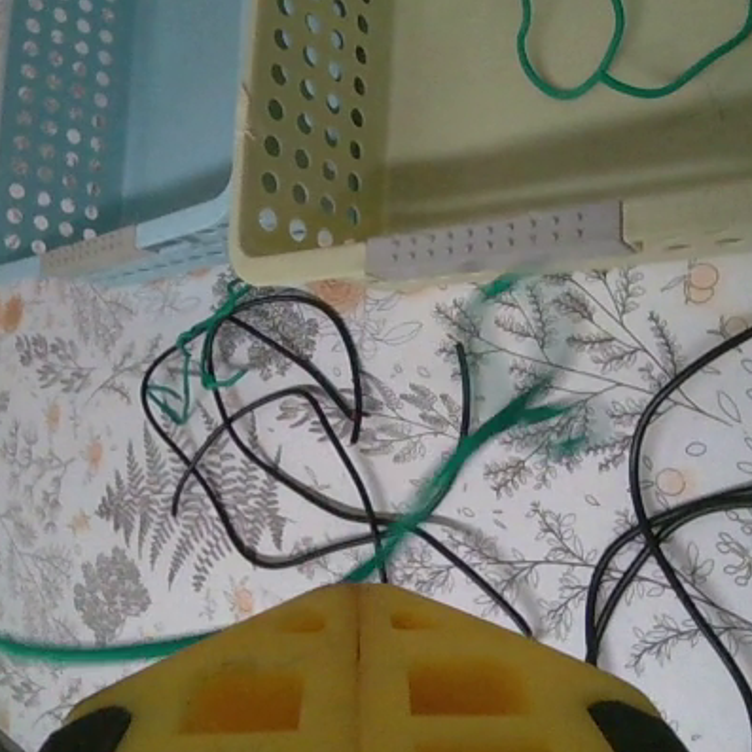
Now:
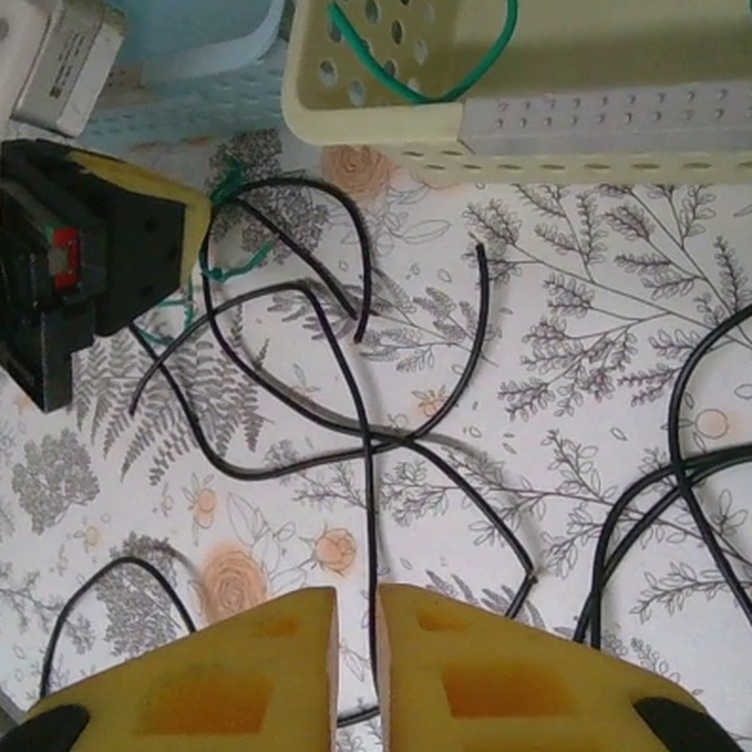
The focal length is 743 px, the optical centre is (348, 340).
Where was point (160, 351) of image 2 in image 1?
[189, 460]
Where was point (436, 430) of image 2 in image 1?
[435, 513]
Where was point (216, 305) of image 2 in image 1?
[231, 415]
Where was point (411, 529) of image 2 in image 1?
hidden
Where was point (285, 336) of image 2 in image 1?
[294, 441]
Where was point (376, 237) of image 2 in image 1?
[360, 343]
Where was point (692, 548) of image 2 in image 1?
[670, 600]
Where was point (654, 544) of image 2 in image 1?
[637, 600]
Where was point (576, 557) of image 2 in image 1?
[571, 619]
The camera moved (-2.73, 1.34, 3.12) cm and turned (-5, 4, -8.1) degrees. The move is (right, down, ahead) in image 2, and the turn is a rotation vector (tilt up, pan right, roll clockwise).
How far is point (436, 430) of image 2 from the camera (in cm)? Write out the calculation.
Match in image 1: (435, 513)
Lens distortion: small
With the camera's turn undone = (435, 513) rotated by (5, -4, 8.1) degrees = (362, 452)
Parallax in x = 362 − 436 = -74 px
Pixels from centre = 362 − 348 = 14 px
Depth = (focal length × move right − pixels from centre × move ahead) / parallax = (743 × (-2.73) − 14 × 3.12) / (-74) = (-2028.39 − 43.68) / (-74) = -2072.07 / (-74) = 28.0 cm
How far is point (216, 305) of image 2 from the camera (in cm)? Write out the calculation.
Match in image 1: (231, 415)
Lens distortion: small
With the camera's turn undone = (231, 415) rotated by (5, -4, 8.1) degrees = (173, 330)
Parallax in x = 173 − 216 = -43 px
Pixels from centre = 173 − 348 = -175 px
Depth = (focal length × move right − pixels from centre × move ahead) / parallax = (743 × (-2.73) − (-175) × 3.12) / (-43) = (-2028.39 − (-546)) / (-43) = -1482.39 / (-43) = 34.5 cm
